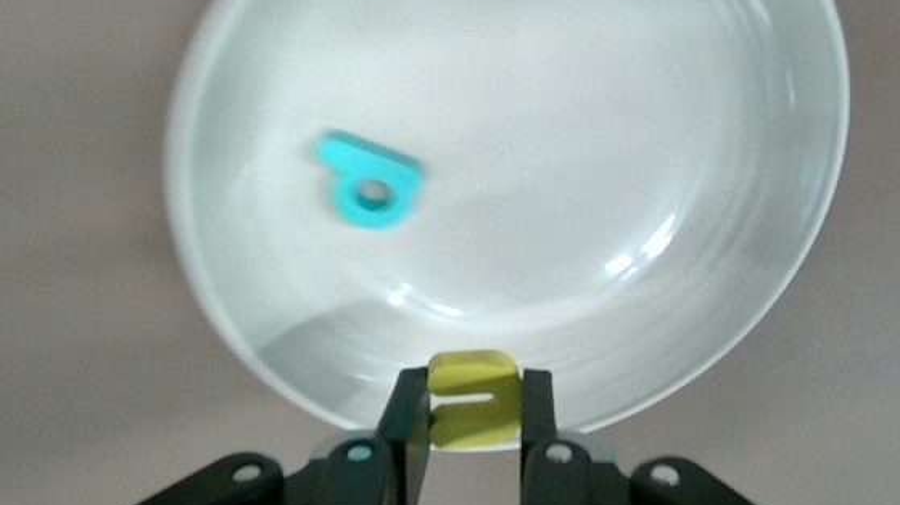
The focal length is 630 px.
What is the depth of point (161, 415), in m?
0.22
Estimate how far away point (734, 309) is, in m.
0.23
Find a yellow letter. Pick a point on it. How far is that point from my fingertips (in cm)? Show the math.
Where the fingertips would meet: at (478, 409), depth ≈ 16.4 cm
Yellow letter: at (478, 409), depth ≈ 15.3 cm
Forward = object depth − fingertip depth = 15.3 − 16.4 = -1.1 cm
Right of the fingertips ≈ 0.1 cm
Down from the fingertips ≈ -0.4 cm
Distance = √(forward² + right² + down²) = √((-1.1)² + 0.1² + (-0.4)²) = 1.2 cm
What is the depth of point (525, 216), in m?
0.21
